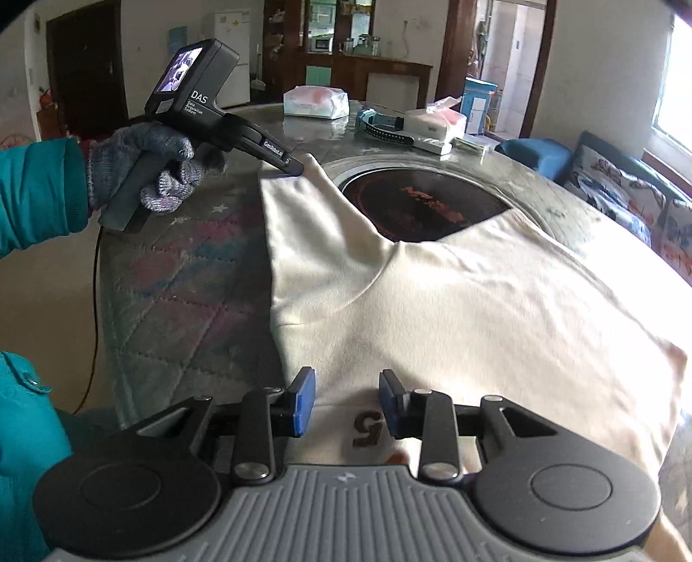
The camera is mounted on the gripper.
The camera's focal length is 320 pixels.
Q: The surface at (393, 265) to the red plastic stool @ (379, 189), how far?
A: I can't find the red plastic stool in this picture.
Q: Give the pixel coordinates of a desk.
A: (182, 277)
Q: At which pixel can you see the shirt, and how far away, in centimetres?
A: (476, 311), 22.5 cm
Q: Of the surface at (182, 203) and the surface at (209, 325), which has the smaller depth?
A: The surface at (209, 325).
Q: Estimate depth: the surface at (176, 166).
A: 22.4 cm.
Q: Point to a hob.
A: (420, 208)
